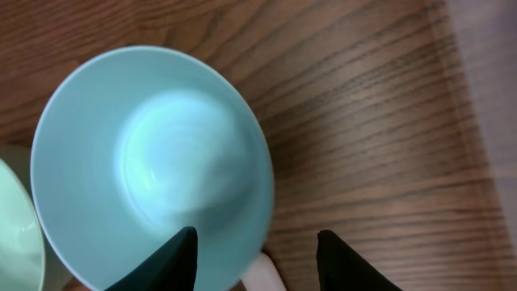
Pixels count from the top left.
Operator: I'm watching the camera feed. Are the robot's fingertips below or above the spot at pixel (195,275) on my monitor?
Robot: Above.
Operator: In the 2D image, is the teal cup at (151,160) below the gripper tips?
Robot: No.
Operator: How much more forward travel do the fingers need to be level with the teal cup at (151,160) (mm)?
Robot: About 74 millimetres.
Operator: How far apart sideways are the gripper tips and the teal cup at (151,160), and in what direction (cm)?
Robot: Left: 6.8 centimetres.
